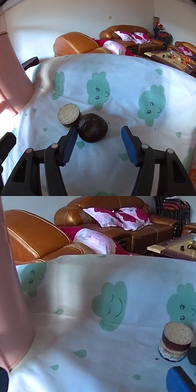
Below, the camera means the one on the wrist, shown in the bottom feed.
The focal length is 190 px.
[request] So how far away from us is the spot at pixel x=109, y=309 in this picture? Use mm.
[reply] Relative to the camera, the spot at pixel x=109, y=309 sits at a depth of 246 mm.
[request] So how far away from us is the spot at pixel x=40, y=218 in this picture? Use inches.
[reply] The spot at pixel x=40, y=218 sits 43.2 in from the camera.
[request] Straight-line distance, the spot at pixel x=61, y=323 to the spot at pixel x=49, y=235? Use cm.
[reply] The real-world distance between the spot at pixel x=61, y=323 and the spot at pixel x=49, y=235 is approximately 90.8 cm.
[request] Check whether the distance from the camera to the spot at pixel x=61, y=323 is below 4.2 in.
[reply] No
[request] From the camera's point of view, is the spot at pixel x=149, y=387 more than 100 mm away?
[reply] Yes
